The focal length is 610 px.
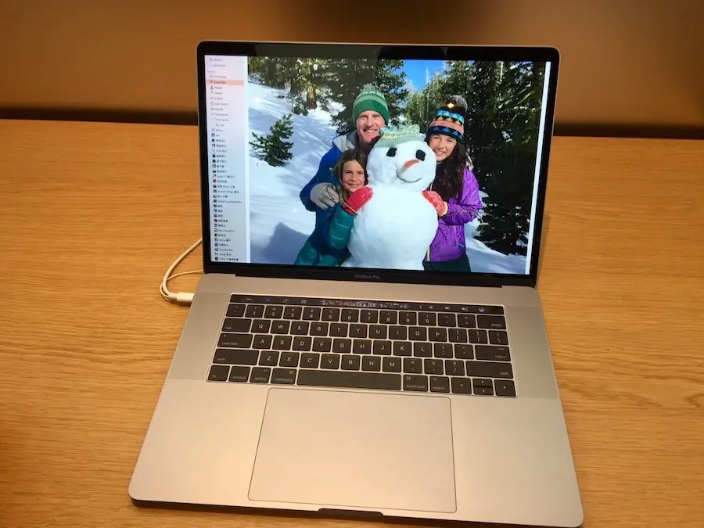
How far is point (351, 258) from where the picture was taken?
683 millimetres

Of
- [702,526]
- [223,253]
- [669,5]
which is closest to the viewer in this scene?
[702,526]

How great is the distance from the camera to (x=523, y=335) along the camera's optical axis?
0.63 m

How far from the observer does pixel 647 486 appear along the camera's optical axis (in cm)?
52

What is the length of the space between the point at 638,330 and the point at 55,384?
60 cm

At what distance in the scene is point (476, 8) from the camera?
88cm

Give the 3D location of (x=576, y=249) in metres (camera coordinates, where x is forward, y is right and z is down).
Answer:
(0.77, 0.28, -0.02)

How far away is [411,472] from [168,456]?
0.20 metres

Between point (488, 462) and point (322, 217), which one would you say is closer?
point (488, 462)

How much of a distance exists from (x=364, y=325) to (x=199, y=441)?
0.65 feet

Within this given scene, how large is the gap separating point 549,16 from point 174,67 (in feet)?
1.87

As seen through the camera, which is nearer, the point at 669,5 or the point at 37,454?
the point at 37,454

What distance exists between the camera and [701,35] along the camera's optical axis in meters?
0.90

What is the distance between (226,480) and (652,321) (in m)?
0.48

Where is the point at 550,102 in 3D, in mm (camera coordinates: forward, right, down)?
(635, 206, -168)

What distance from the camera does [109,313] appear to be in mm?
676

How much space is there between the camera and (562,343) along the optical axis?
0.65 metres

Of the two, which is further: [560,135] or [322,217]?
[560,135]

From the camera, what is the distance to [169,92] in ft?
3.23

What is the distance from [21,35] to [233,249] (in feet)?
1.86

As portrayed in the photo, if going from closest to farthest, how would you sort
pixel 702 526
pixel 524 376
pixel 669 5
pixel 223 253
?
pixel 702 526
pixel 524 376
pixel 223 253
pixel 669 5

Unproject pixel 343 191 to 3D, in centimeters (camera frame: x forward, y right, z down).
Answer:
(67, -1, -8)

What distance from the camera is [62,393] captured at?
0.59 meters
